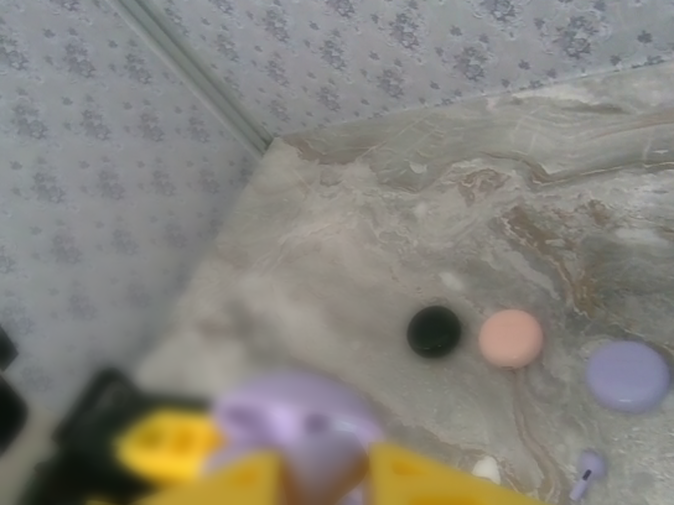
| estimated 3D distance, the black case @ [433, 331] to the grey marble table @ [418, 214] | 166 millimeters. |
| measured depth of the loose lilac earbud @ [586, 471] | 312 millimeters. |
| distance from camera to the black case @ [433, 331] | 424 millimeters. |
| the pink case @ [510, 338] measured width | 48 millimeters. |
